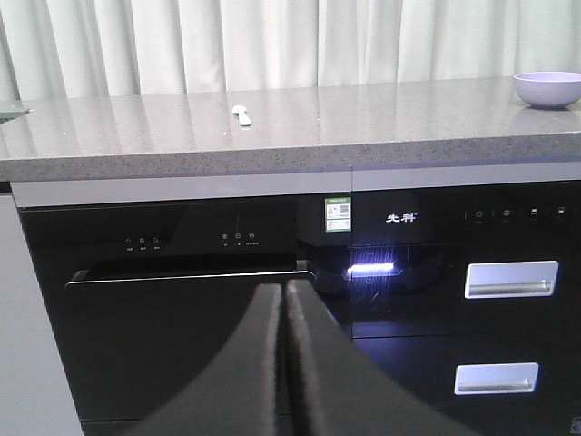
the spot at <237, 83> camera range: 4 ft
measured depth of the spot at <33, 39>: 4 ft
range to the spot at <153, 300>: 3 ft
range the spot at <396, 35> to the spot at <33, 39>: 3 ft
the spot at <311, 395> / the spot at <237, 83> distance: 4 ft
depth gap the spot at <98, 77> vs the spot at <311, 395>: 4 ft
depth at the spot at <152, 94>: 4 ft
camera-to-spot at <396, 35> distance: 4 ft
